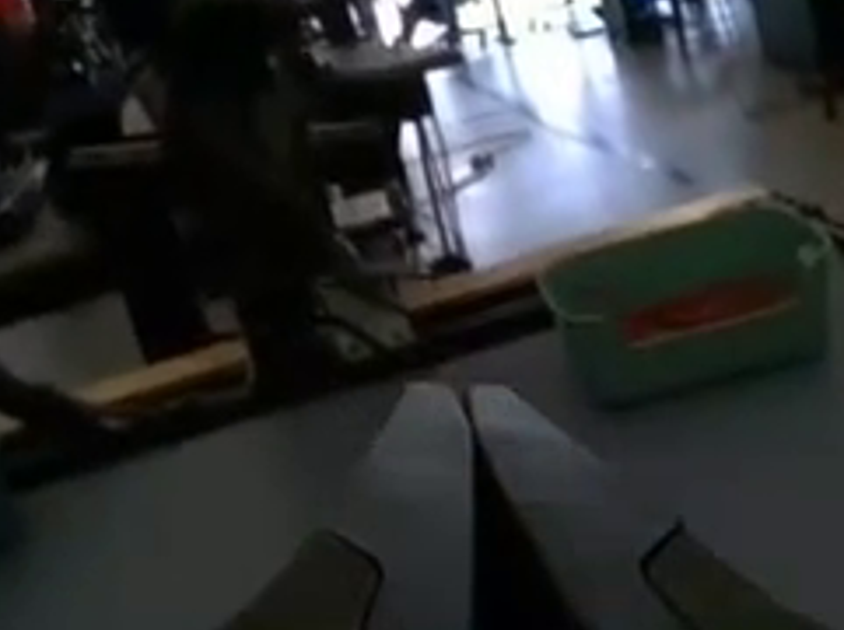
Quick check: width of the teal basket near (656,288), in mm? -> 147mm
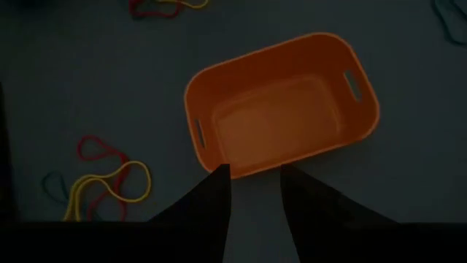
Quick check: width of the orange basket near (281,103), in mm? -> 158mm
